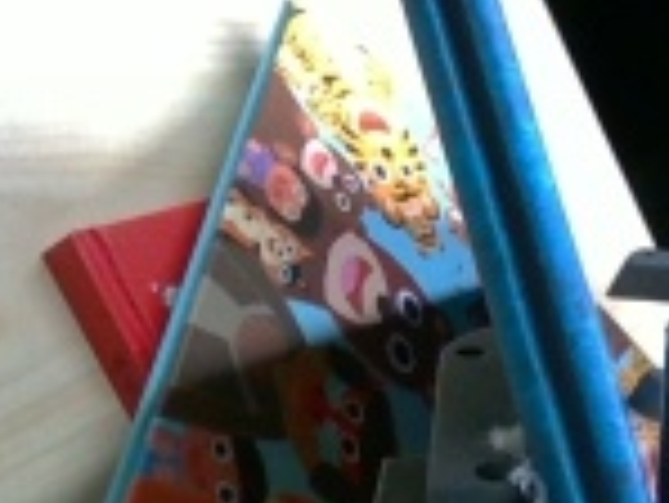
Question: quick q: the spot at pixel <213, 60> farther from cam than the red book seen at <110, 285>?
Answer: Yes.

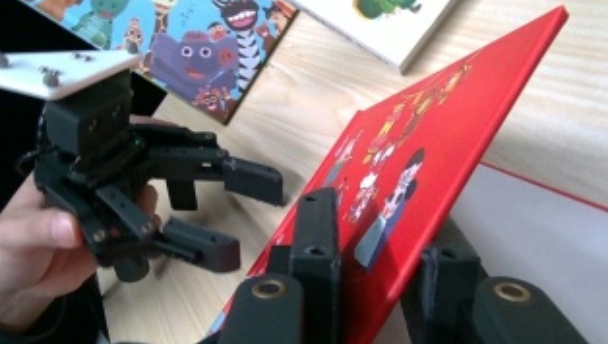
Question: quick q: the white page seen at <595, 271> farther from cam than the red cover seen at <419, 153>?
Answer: Yes.

